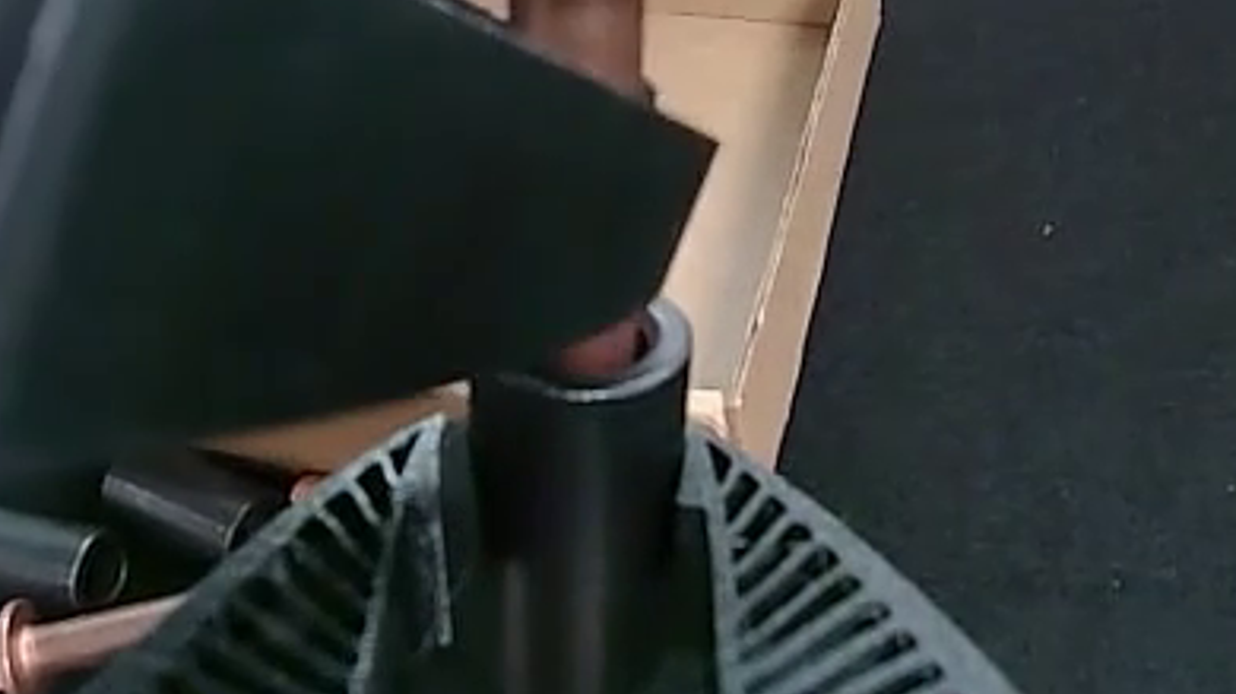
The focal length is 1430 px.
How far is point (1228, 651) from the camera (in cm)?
24.2
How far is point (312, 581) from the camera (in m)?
0.11
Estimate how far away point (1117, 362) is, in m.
0.29
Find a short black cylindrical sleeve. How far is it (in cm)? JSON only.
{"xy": [581, 549], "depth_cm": 12.6}
